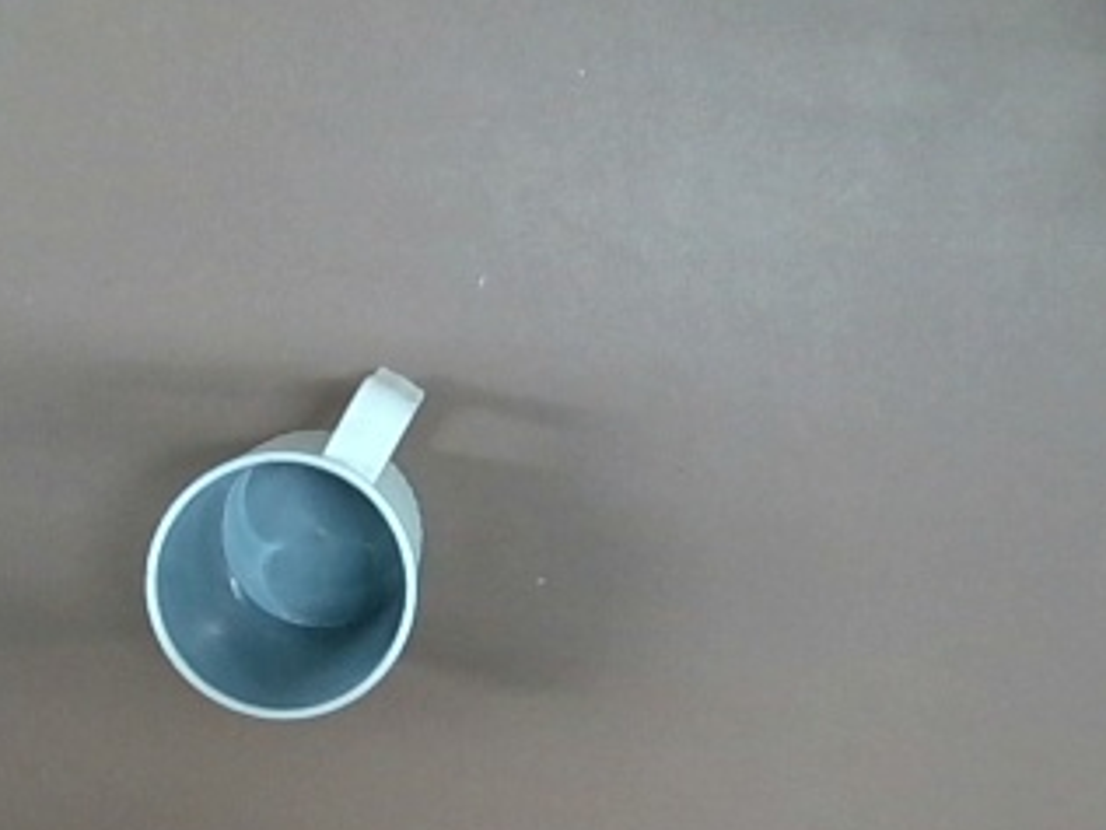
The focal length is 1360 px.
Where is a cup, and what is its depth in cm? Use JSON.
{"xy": [285, 562], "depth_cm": 48.9}
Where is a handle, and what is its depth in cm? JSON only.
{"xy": [386, 404], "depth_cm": 43.8}
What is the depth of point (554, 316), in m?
0.474
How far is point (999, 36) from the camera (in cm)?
45.0
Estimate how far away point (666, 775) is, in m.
0.513
